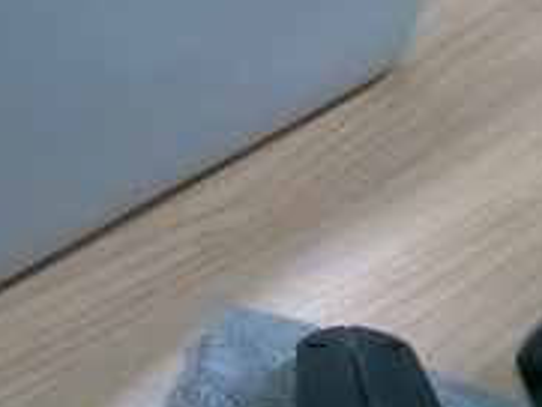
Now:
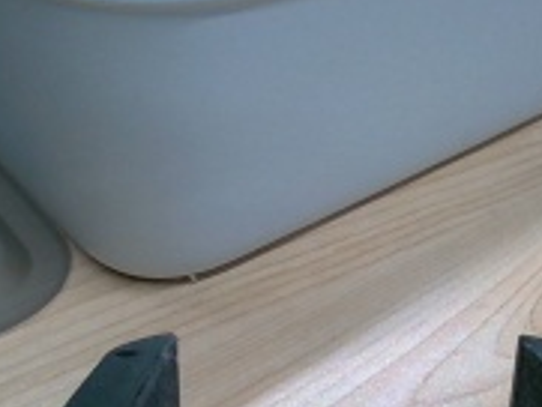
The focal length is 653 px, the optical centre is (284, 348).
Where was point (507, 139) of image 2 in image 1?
[150, 214]
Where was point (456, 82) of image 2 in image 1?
out of view
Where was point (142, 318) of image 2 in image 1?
out of view
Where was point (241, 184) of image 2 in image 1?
out of view
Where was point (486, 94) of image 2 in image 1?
[48, 176]
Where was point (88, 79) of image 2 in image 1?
out of view
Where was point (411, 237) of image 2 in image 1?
out of view
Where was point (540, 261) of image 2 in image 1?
out of view
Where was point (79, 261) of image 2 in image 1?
out of view
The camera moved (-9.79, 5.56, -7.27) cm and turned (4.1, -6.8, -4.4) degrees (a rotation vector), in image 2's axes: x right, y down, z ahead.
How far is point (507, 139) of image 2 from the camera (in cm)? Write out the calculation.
In image 1: (150, 214)
Lens distortion: small
Corrected for the turn = (150, 214) rotated by (-4.1, 6.8, 4.4) degrees = (239, 257)
Shift in x = 239 - 507 = -268 px
Pixels from centre = 239 - 284 = -45 px
Depth = (focal length * move right - pixels from centre * move ahead) / shift = (653 * (-9.79) - (-45) * (-7.27)) / (-268) = (-6392.87 - 327.15) / (-268) = -6720.02 / (-268) = 25.1 cm
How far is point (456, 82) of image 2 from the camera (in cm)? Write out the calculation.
In image 1: out of view, so can't triangulate
Depth: about 19.9 cm
